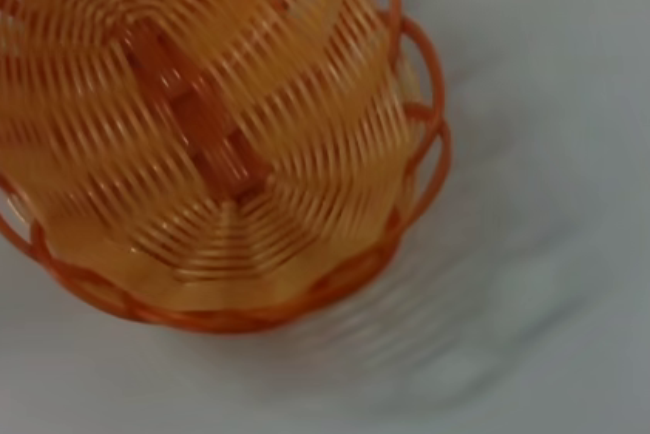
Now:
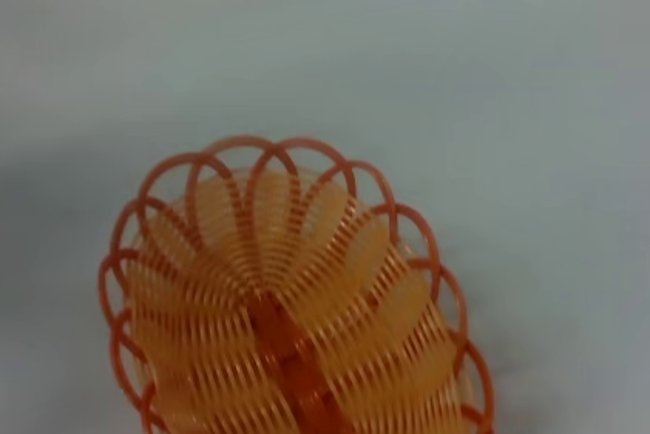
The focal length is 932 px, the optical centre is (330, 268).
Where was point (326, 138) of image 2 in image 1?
out of view
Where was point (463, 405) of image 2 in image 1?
[407, 104]
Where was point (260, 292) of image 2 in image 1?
[134, 20]
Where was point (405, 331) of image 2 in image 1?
[325, 32]
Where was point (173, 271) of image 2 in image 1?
[12, 2]
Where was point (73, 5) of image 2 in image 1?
out of view
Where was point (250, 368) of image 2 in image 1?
[132, 114]
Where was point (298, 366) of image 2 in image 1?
[195, 105]
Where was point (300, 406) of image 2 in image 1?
[202, 153]
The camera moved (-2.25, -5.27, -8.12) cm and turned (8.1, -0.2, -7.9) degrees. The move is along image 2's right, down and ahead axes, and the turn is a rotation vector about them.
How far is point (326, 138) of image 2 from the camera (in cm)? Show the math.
Same point in image 1: out of view, so can't triangulate
Estimated depth ≈ 43.8 cm
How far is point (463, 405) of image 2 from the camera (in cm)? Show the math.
Same point in image 1: (407, 104)
Lens distortion: small
Without the rotation = (407, 104) rotated by (-8.1, 0.2, 7.9) degrees = (422, 249)
Shift in y = 249 - 405 = -156 px
Pixels from centre = 249 - 268 = -19 px
Depth = (focal length * move down - pixels from centre * move ahead) / shift = (932 * (-5.27) - (-19) * (-8.12)) / (-156) = (-4911.64 - 154.28) / (-156) = -5065.92 / (-156) = 32.5 cm
